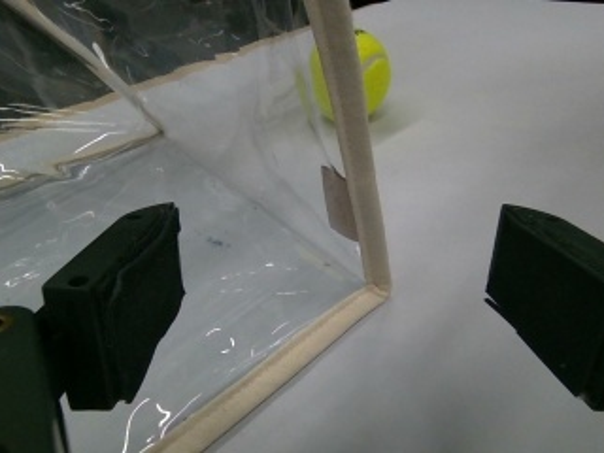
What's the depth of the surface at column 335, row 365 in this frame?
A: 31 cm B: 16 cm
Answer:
B
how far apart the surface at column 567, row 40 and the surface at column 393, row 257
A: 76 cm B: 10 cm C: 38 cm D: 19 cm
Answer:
C
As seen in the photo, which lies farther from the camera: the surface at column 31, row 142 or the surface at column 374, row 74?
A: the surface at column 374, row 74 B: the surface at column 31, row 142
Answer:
B
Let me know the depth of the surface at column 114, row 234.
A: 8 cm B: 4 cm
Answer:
A
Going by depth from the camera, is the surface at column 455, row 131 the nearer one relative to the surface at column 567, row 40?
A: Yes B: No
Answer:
A
